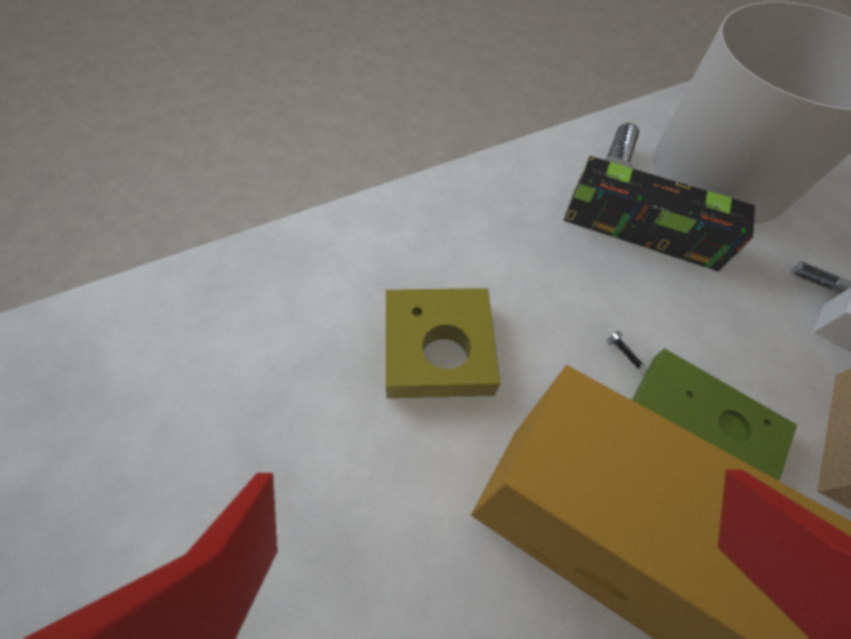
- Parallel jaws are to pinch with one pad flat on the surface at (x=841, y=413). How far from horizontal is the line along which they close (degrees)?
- Roughly 0 degrees
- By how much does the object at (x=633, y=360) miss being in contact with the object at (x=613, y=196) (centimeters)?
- Roughly 9.0cm
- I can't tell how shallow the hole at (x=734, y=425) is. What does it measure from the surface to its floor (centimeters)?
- Roughly 0.5cm
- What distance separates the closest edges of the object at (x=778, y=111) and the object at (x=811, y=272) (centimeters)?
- Roughly 4.8cm
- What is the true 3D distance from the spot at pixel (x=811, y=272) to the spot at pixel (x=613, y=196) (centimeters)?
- Roughly 16.3cm
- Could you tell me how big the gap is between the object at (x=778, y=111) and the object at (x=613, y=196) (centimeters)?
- Roughly 2.1cm
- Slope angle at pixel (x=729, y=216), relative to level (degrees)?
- Roughly 0 degrees
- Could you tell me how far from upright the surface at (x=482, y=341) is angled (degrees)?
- Roughly 90 degrees
